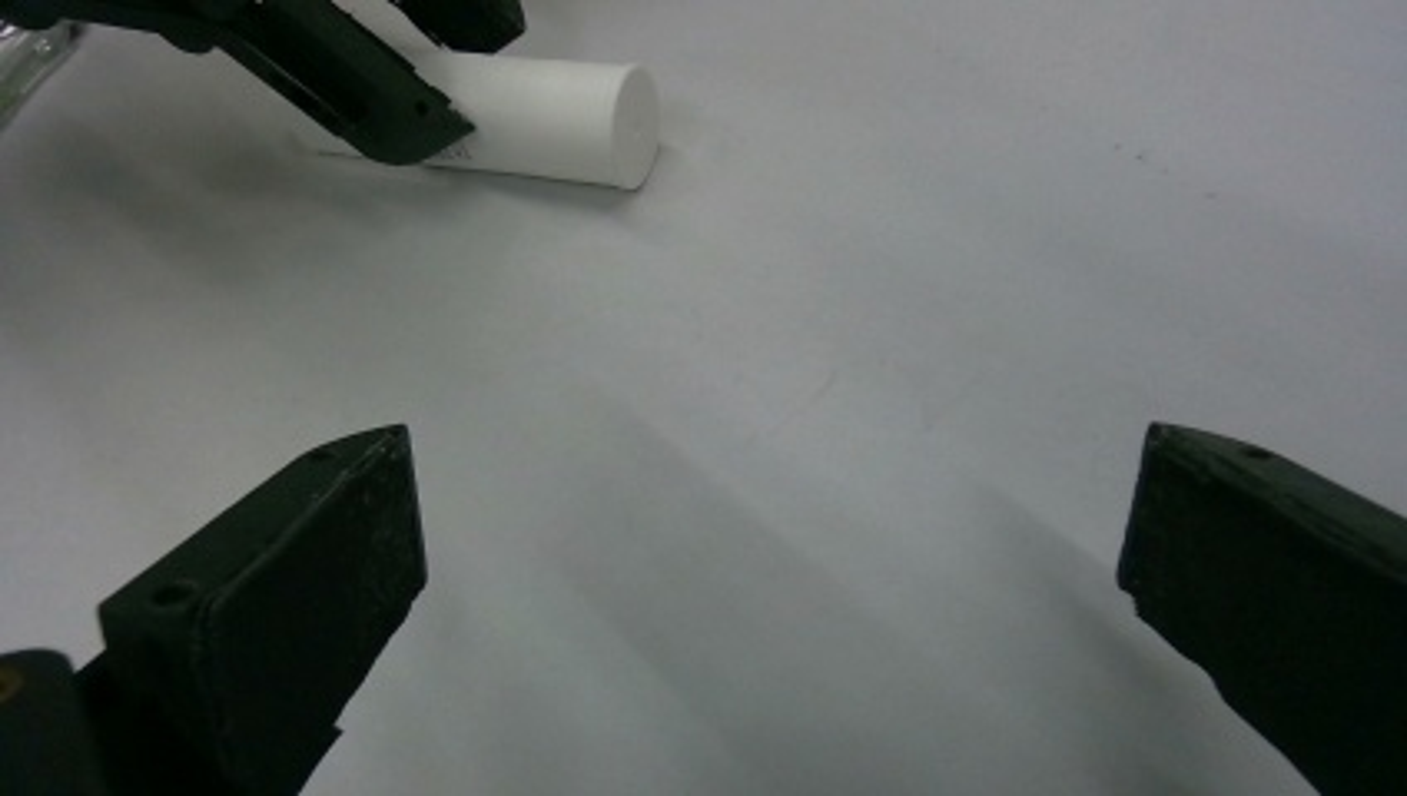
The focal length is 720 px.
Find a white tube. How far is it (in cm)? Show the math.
Position in the image: (565, 117)
Opposite edges: (525, 175), (535, 59)
Size in pixels = √((535 - 525)² + (175 - 59)²) = 116 px
Real size ≈ 2.3 cm
Distance = focal length × real size / size in pixels = 720 × 2.3 / 116 = 14.3 cm
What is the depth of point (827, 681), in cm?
10.9
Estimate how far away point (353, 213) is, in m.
0.168
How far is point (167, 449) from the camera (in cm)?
14.4
